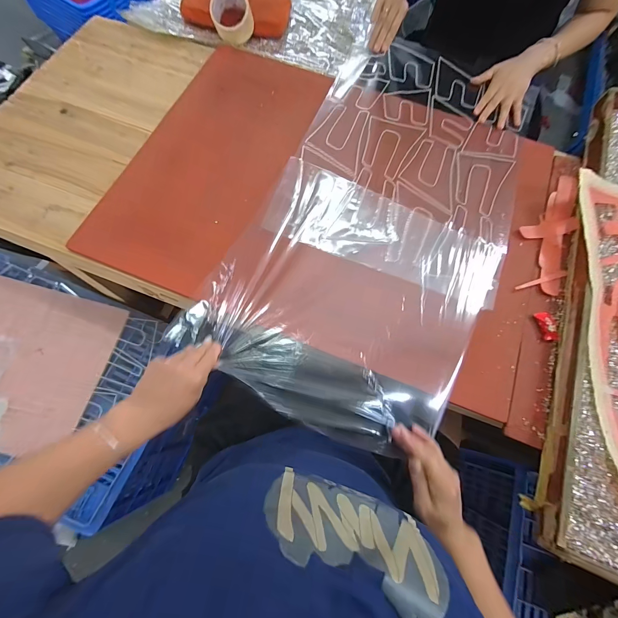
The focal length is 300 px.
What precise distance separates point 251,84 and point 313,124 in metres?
0.187

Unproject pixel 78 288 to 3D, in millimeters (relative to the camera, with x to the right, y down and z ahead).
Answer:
(-633, -56, 826)

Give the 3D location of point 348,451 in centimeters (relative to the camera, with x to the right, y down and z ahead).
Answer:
(6.1, 22.1, 46.6)

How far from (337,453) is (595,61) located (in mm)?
2479

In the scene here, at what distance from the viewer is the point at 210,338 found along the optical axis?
1.468 ft

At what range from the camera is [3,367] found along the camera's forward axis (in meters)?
0.748

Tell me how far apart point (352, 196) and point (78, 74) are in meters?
0.699

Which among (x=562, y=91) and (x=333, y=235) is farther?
(x=562, y=91)

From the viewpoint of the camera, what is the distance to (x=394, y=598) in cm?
20.6

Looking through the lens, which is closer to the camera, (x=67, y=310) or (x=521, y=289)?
(x=521, y=289)

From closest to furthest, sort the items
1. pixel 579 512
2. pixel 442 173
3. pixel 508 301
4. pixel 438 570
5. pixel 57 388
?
pixel 438 570 → pixel 579 512 → pixel 508 301 → pixel 442 173 → pixel 57 388

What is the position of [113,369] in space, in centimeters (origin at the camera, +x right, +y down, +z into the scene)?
(-49.2, 15.2, 75.5)

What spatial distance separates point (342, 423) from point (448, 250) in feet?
1.184

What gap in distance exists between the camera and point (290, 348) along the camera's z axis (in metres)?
0.448

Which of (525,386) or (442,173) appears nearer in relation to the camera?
(525,386)

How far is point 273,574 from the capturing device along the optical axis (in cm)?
19.5

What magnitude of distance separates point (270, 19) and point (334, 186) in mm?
560

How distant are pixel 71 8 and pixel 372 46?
5.270 feet

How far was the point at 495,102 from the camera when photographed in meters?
0.660

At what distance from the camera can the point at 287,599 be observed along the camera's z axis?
0.604ft

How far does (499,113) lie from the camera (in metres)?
0.659

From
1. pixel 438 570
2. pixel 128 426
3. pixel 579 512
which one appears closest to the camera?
pixel 438 570

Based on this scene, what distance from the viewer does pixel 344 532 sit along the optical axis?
24.7 centimetres
